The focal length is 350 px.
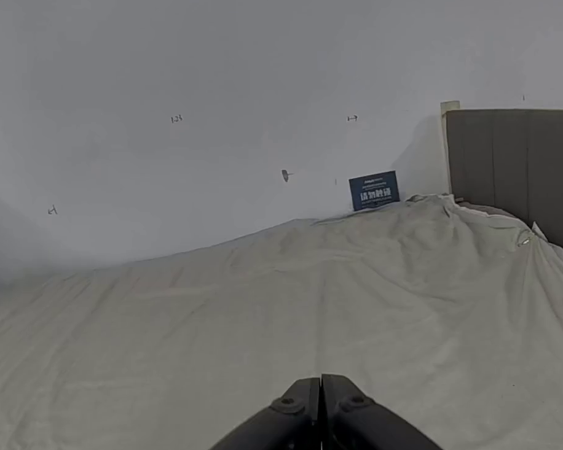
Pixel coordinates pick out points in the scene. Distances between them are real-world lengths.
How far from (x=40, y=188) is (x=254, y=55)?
998 mm

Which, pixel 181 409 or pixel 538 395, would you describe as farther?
pixel 181 409

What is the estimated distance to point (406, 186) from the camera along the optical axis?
3.993 feet

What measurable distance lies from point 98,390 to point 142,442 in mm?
176

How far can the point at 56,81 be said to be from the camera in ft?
3.650

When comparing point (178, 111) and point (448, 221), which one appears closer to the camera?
point (448, 221)

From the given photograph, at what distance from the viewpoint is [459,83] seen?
1106 millimetres

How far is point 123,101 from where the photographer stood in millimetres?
1141

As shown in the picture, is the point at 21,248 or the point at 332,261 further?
the point at 21,248

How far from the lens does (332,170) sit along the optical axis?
1.207 meters

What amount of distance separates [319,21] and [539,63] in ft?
3.005

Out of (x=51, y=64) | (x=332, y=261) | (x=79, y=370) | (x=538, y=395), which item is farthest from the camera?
(x=51, y=64)

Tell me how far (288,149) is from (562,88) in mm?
1206

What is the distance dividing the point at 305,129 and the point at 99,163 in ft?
2.532

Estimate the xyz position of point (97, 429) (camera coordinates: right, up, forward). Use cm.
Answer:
(-29.3, -30.8, 43.5)

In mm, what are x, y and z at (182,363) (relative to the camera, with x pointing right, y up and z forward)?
(-177, -239, 570)

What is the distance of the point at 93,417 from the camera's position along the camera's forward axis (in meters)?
0.461

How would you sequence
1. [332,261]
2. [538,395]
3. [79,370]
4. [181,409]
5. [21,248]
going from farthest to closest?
[21,248], [332,261], [79,370], [181,409], [538,395]

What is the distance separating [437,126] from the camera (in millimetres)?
1155

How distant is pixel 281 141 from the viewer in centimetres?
118.1

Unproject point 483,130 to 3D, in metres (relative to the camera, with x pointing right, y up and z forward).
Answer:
(0.536, 0.260, 0.810)

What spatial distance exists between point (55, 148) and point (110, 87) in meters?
0.333

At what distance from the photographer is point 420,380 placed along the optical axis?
0.407 meters
